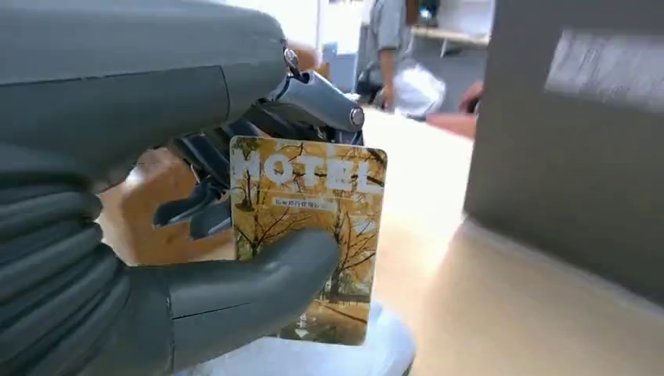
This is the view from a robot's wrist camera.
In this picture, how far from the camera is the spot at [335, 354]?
Somewhere near 16.8 centimetres.
